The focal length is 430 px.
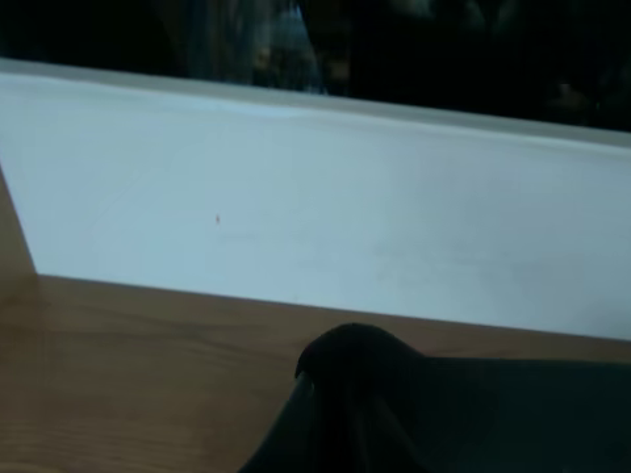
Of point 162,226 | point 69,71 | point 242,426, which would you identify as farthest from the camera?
point 162,226

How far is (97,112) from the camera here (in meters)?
0.649

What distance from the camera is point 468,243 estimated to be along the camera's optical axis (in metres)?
0.707

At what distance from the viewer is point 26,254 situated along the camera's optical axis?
805 mm

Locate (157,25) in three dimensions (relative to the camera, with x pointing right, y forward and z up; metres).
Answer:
(-0.229, 0.625, 0.306)

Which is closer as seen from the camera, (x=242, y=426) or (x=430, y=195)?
(x=242, y=426)

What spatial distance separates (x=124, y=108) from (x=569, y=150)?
658mm

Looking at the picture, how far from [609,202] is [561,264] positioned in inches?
5.02

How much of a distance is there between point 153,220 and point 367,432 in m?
0.738

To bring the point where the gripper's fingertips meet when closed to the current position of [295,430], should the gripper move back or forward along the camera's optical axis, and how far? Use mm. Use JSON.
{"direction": "back", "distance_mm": 31}

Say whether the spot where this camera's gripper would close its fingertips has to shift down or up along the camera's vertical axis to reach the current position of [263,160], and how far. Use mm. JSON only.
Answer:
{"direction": "up", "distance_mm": 151}

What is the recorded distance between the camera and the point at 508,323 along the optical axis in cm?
79.5

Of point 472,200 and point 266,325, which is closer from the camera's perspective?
point 472,200

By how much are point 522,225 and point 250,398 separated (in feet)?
1.660

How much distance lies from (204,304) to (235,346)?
121 millimetres

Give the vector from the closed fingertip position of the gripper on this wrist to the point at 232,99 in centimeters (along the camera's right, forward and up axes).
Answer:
(-12.3, 52.8, 23.3)

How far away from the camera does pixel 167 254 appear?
77.9cm

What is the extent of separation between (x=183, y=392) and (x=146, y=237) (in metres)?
0.281

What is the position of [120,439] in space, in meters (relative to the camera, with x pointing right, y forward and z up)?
(-0.256, 0.568, -0.267)

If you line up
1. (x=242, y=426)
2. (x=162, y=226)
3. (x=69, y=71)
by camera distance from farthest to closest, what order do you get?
1. (x=162, y=226)
2. (x=69, y=71)
3. (x=242, y=426)

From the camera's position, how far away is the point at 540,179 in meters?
0.633

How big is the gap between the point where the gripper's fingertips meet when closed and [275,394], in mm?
589

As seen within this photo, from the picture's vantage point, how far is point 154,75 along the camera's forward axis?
25.97 inches

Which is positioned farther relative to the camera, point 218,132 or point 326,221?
point 326,221

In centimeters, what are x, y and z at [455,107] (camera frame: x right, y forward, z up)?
(21.4, 64.2, 19.8)

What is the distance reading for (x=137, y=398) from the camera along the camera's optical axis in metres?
0.622

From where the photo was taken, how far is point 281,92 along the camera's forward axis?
65.0 centimetres
